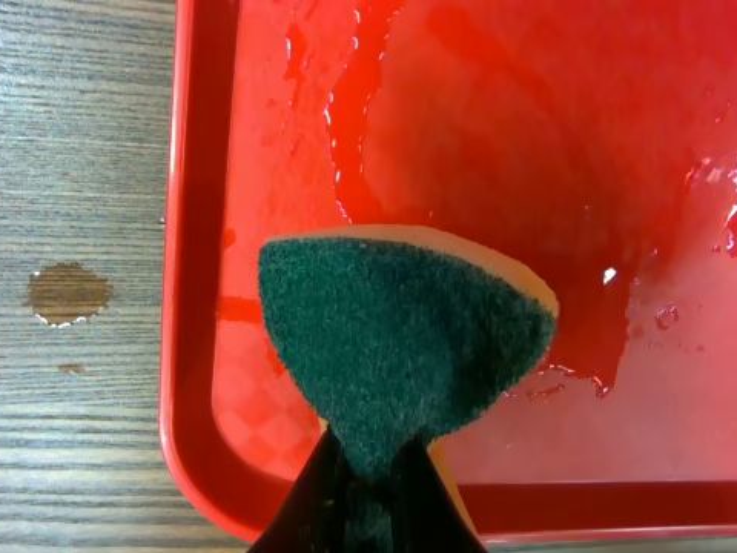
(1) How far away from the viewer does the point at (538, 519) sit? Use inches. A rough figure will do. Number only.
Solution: 7
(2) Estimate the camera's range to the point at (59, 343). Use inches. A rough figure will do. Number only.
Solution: 6
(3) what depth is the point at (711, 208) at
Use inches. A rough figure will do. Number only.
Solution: 7
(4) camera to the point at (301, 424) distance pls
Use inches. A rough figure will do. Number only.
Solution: 7
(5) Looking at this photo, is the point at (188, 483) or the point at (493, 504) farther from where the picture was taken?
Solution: point at (493, 504)
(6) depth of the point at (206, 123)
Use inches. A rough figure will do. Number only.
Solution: 6
